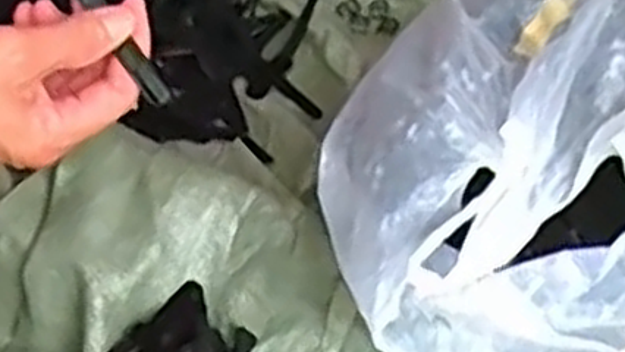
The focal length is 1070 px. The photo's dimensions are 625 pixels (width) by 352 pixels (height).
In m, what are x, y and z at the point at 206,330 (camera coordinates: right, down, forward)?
(-0.071, 0.103, 0.711)

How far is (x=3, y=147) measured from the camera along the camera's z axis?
1.470 ft

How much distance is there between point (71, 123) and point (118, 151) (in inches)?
11.69

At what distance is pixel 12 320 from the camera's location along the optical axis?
76.0 cm

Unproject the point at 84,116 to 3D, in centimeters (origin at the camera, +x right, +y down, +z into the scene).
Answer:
(-10.0, -2.6, 46.4)

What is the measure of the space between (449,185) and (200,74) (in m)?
0.285

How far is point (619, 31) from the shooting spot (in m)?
0.730

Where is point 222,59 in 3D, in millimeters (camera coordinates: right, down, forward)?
(-74, -95, 875)

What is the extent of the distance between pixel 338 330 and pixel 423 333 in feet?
0.233

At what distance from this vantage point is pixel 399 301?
66.1cm

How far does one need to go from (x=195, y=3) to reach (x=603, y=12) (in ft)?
1.078

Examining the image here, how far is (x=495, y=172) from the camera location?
660mm

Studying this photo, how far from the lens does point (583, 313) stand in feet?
2.156

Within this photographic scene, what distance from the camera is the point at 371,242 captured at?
668 millimetres

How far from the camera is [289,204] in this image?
2.475ft

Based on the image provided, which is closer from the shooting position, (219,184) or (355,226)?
(355,226)

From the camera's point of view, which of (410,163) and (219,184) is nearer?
(410,163)

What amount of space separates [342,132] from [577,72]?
15.6 centimetres

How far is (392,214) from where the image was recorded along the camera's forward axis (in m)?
0.664

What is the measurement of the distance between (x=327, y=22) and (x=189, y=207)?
0.224 meters
